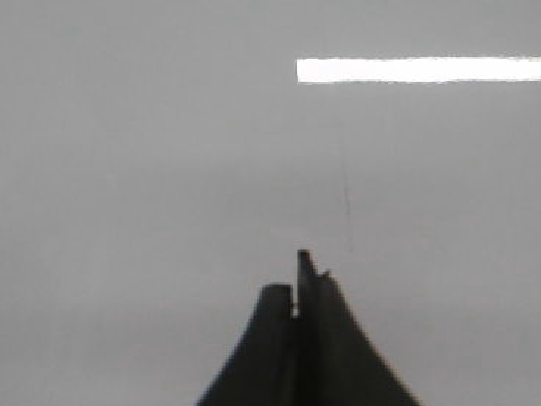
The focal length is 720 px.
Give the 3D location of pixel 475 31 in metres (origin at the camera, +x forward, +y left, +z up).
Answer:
(0.299, -0.087, 0.072)

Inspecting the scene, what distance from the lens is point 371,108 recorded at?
305mm

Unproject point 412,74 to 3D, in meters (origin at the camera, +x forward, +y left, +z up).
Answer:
(0.303, -0.060, 0.055)

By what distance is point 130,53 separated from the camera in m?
0.319

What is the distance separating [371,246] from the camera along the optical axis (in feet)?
1.009

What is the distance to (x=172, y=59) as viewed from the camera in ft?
1.037

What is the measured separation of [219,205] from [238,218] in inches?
0.40

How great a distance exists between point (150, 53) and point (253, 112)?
5.3 centimetres

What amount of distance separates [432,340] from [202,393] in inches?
3.94

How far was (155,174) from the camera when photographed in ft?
1.049

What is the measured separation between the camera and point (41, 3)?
1.061 feet

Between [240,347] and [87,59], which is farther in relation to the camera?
[87,59]

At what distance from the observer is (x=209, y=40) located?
0.313m

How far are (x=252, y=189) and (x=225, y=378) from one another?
229mm

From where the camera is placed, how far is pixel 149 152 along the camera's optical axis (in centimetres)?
32.0

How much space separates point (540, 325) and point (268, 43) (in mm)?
164

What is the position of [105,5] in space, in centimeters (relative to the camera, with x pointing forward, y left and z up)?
(31.9, 7.4, 8.8)

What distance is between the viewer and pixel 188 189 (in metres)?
0.318

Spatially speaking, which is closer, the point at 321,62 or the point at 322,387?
the point at 322,387

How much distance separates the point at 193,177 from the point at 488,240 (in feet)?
0.422

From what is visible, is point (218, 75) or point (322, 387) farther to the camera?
point (218, 75)
